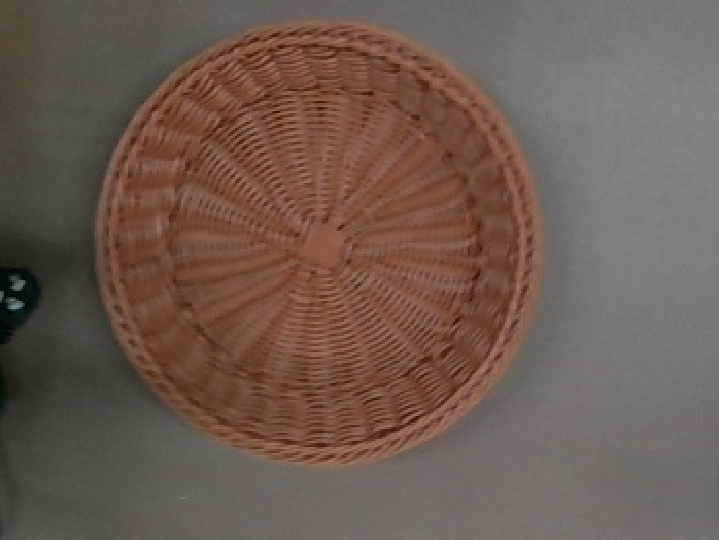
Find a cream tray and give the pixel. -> There isn't a cream tray in this view.
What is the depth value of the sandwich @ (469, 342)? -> I can't see the sandwich here.
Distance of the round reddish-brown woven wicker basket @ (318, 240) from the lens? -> The distance from the camera to the round reddish-brown woven wicker basket @ (318, 240) comes out to 56.0 centimeters.
